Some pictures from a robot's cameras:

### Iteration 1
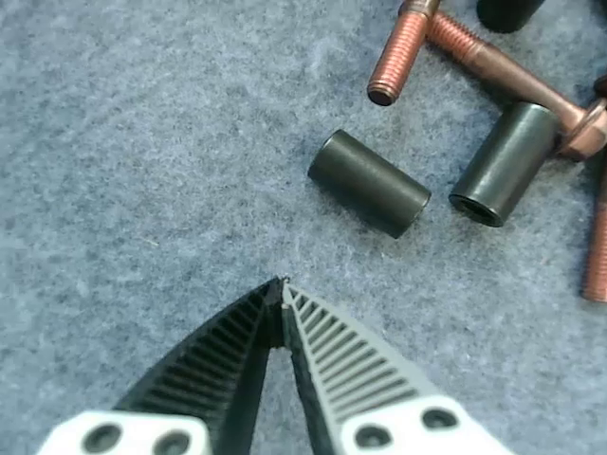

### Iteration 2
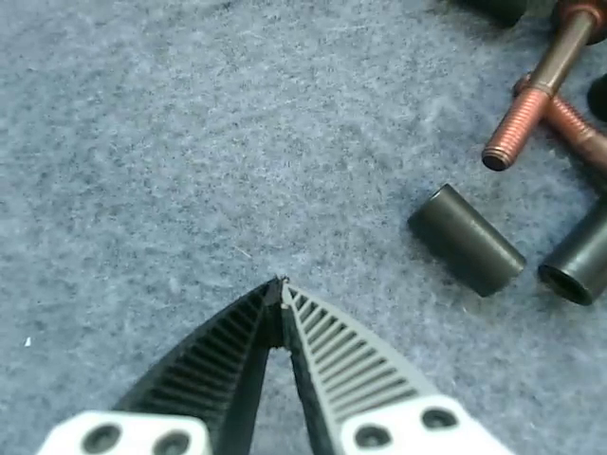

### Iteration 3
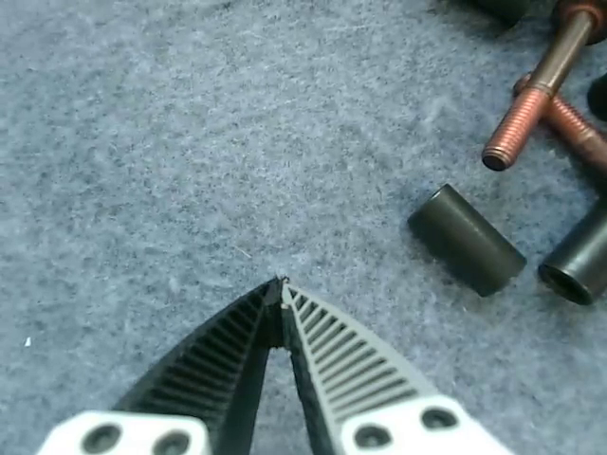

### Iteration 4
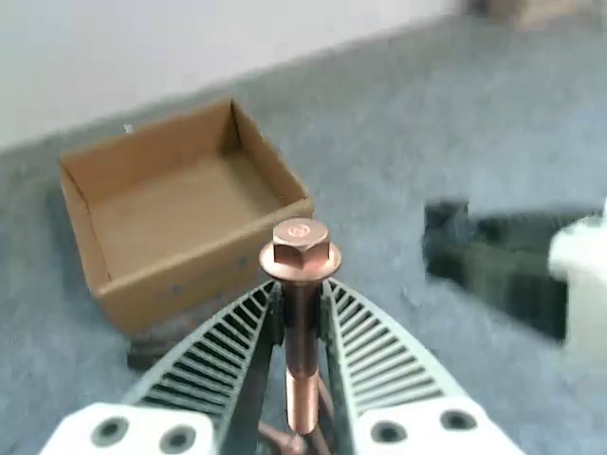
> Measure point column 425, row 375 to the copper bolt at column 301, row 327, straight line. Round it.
Approximately 5 centimeters.
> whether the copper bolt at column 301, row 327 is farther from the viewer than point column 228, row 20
No.
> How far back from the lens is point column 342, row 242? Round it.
Approximately 34 centimeters.
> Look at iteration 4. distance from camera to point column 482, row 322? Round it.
Approximately 29 centimeters.
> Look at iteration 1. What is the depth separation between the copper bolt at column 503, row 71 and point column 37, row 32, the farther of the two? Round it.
Approximately 2 centimeters.
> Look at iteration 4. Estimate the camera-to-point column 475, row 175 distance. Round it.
Approximately 39 centimeters.
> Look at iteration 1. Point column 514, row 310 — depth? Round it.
Approximately 13 centimeters.
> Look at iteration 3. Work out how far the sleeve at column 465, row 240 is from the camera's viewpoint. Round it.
Approximately 13 centimeters.
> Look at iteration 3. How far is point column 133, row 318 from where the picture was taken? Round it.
Approximately 14 centimeters.
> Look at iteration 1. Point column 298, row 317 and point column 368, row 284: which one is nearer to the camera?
Point column 298, row 317.
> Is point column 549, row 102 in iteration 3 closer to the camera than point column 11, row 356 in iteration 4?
Yes.
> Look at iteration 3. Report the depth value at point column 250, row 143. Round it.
Approximately 15 centimeters.
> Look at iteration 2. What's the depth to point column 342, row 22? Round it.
Approximately 16 centimeters.
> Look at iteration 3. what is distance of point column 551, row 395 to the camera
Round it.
Approximately 13 centimeters.
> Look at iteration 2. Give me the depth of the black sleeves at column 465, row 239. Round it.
Approximately 13 centimeters.
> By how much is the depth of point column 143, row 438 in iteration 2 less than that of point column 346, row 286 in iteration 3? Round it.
7 centimeters.
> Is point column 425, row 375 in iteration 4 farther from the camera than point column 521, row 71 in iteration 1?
No.
